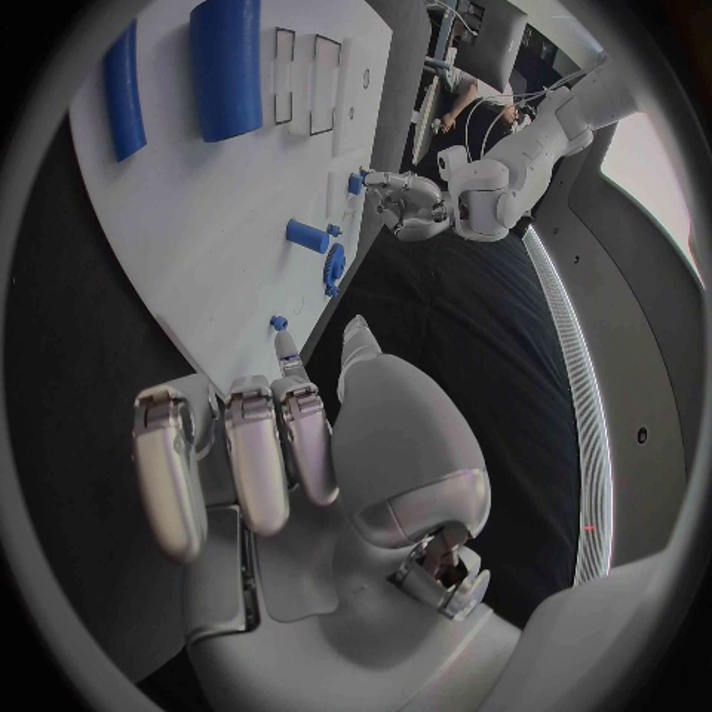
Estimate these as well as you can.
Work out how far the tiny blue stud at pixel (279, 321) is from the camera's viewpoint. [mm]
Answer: Maybe 186 mm.
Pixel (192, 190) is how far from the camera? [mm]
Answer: Roughly 73 mm.
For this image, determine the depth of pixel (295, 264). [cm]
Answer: Its depth is about 20 cm.
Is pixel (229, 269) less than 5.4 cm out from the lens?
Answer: no
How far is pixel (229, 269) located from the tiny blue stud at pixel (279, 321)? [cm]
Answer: 7 cm or so.
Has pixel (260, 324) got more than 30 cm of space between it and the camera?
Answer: no
